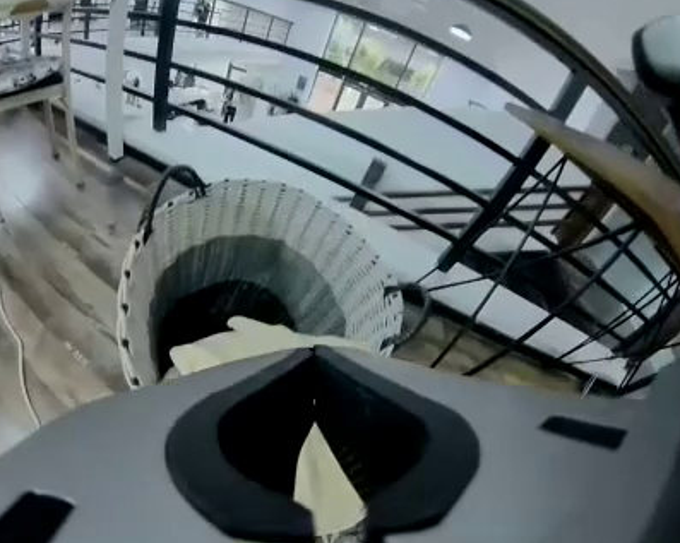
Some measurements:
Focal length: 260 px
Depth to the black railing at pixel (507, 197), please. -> about 30.5 inches
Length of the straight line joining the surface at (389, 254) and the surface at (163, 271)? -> about 31.1 inches
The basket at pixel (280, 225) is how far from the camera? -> about 21.2 inches
